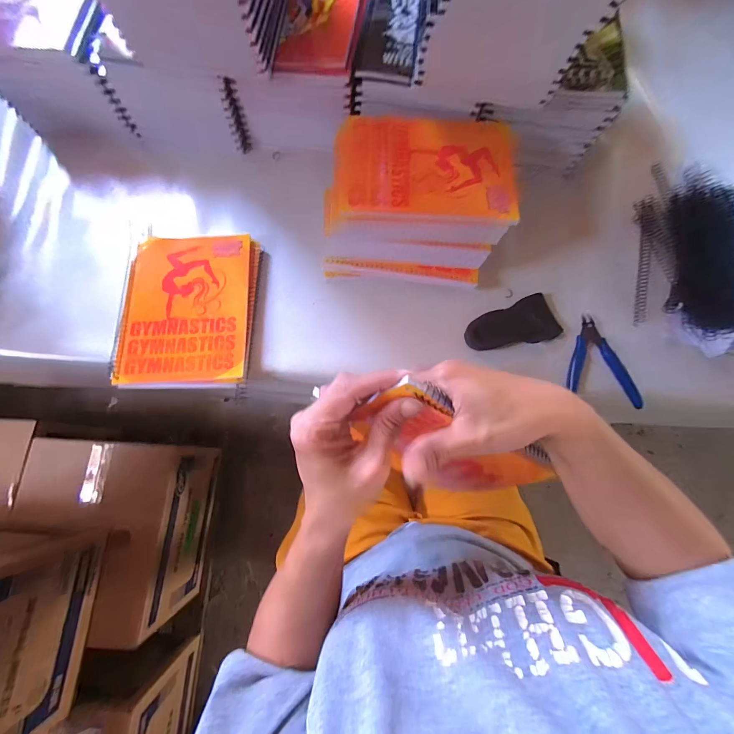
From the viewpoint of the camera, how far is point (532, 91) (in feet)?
1.21

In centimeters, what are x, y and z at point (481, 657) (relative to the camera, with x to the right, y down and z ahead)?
(6.7, 16.9, 19.2)

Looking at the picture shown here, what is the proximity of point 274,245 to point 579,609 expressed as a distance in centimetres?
47.8

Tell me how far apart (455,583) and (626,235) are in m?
0.50

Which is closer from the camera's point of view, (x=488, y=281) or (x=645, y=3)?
(x=488, y=281)

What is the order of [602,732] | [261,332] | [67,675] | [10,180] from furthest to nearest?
[67,675]
[10,180]
[261,332]
[602,732]

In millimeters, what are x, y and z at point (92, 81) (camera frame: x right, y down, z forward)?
(-351, -365, 421)

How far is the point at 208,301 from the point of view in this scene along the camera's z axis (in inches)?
16.03

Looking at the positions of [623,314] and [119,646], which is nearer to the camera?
[623,314]

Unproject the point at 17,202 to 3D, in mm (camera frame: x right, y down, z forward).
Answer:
(-478, -225, 451)

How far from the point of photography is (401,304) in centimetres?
43.1

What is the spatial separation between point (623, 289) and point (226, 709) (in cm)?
59.1

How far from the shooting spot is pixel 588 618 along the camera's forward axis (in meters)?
0.21

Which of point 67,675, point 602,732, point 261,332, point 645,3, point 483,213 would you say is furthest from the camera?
point 645,3

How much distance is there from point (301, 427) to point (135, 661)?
0.99 metres

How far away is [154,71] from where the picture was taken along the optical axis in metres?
0.42

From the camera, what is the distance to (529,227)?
1.502 ft

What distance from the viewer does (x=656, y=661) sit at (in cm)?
18.6

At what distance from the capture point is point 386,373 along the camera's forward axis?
0.21 metres

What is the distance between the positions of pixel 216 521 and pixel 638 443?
139.2cm

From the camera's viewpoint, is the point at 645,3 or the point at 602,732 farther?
the point at 645,3

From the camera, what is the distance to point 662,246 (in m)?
0.44

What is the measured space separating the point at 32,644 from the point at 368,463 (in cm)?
78.4
